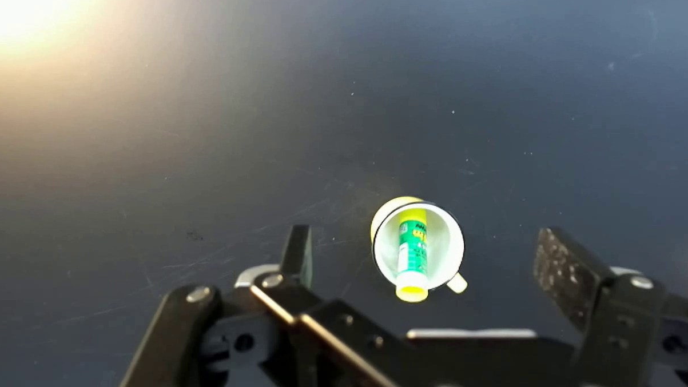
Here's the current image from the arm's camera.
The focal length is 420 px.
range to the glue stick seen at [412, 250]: 0.429 m
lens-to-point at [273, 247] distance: 0.512 m
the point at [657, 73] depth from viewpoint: 0.496 m
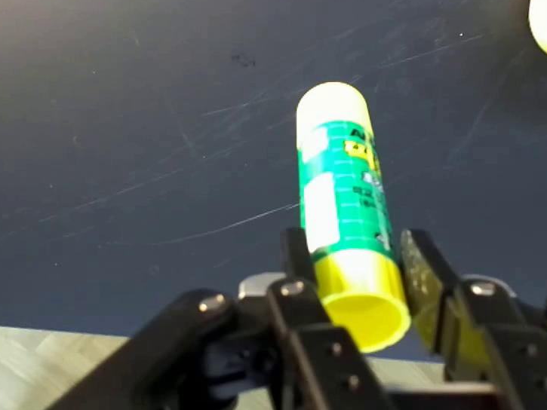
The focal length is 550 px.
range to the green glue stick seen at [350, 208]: 0.171 m
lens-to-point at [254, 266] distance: 0.508 m
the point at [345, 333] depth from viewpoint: 0.103 m
